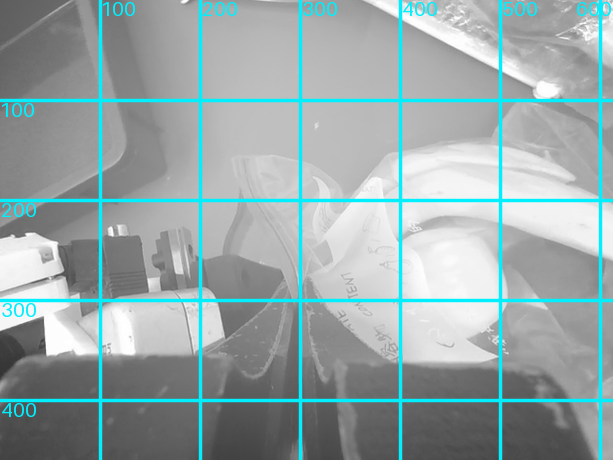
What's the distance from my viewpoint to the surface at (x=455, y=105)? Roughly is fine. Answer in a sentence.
The surface at (x=455, y=105) sits about 12 in away.
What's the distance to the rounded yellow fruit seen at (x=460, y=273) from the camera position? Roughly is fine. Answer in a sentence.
I'd say 9 in.
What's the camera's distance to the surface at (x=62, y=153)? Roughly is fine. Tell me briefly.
16 in, roughly.
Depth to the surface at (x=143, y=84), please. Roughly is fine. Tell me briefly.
16 in.
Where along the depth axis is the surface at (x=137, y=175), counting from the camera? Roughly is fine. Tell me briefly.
Looks like 14 in.
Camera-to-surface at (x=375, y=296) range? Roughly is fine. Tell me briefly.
8 in or so.
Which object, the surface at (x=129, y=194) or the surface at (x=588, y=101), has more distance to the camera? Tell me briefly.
Probably the surface at (x=129, y=194).
